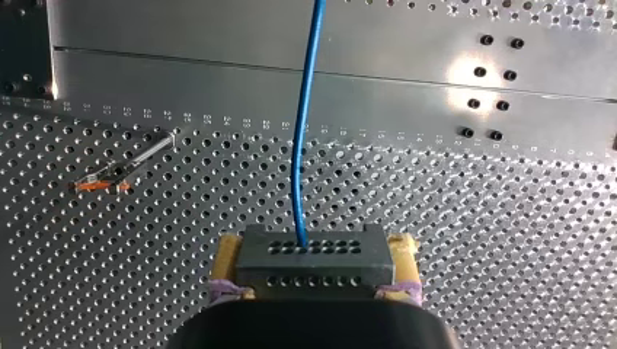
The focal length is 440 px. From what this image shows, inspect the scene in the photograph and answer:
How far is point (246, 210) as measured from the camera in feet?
1.561

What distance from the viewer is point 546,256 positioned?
49.8cm

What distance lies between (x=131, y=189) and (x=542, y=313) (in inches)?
19.33

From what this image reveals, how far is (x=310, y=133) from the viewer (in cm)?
45.1

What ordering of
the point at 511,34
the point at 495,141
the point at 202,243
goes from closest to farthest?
the point at 511,34, the point at 495,141, the point at 202,243

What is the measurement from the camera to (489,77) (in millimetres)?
436

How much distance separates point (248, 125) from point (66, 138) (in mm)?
186

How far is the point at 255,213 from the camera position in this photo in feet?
1.564

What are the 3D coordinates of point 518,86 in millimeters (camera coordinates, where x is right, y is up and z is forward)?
(208, 100, 439)

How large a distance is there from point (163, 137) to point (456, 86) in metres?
0.297

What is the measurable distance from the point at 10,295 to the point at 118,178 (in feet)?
1.035

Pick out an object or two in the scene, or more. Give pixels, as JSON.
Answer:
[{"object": "blue cable", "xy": [301, 131]}, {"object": "grey connector block", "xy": [313, 261]}]

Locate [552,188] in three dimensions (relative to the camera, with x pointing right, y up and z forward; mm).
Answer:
(260, -2, 473)

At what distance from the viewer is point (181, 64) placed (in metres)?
0.428

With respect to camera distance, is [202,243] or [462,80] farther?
[202,243]

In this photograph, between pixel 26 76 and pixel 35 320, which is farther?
pixel 35 320

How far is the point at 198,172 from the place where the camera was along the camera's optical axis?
463 millimetres

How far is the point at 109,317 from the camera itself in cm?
51.5
